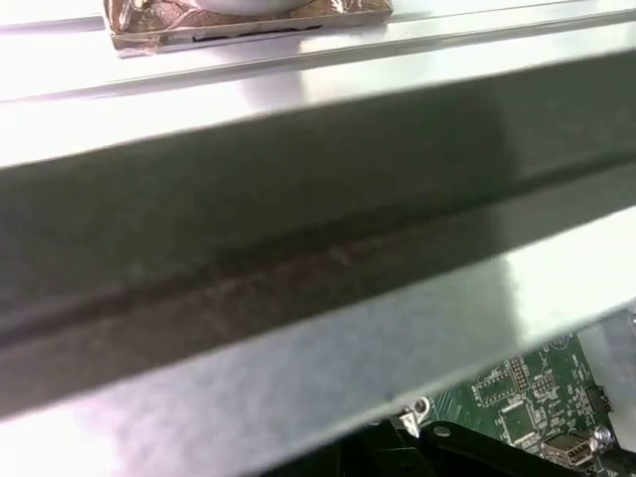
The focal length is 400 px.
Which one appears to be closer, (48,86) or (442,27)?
(48,86)

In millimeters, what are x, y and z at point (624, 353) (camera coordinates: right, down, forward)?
(179, 63, 226)

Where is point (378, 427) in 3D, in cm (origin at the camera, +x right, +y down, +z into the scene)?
(1.7, 5.1, 10.9)

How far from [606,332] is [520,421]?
0.087 m

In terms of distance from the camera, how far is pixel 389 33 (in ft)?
0.795

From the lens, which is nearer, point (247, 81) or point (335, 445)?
point (335, 445)

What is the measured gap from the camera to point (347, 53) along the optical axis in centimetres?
23.2

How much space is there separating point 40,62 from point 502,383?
0.901ft

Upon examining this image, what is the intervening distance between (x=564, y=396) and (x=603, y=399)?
2.0cm

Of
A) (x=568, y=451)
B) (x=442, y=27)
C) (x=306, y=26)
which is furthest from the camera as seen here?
(x=442, y=27)

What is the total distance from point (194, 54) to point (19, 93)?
0.281 ft

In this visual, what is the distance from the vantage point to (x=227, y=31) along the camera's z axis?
213 millimetres

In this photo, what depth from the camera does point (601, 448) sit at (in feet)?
0.638

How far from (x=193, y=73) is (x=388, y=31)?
0.401 ft

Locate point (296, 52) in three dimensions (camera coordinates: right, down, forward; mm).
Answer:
(-11, -110, 224)

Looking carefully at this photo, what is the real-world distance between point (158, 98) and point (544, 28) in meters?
0.264

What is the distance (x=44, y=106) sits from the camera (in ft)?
0.620

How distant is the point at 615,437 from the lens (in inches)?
7.77

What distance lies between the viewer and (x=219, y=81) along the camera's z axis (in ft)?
0.694

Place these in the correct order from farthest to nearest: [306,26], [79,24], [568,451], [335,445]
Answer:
[306,26] > [79,24] > [568,451] > [335,445]

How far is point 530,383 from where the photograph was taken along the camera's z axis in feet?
0.633

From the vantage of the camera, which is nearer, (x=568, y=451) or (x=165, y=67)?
(x=568, y=451)

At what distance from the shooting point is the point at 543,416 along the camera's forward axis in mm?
191
